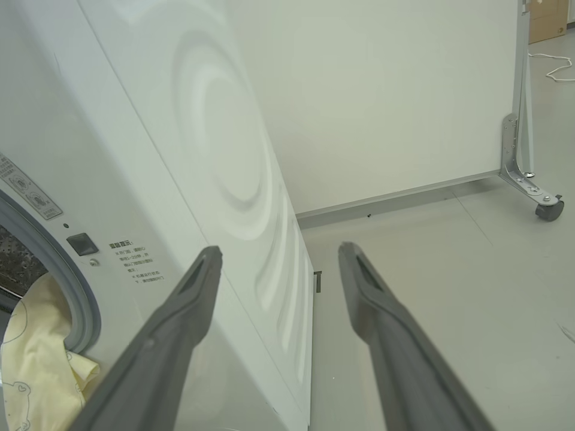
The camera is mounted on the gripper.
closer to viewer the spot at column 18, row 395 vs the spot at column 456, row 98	the spot at column 18, row 395
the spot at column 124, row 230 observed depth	240 millimeters
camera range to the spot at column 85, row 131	199 millimeters
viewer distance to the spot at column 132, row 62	242 millimeters
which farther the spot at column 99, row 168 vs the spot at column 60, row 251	the spot at column 60, row 251
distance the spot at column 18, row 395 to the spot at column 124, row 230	345 millimeters
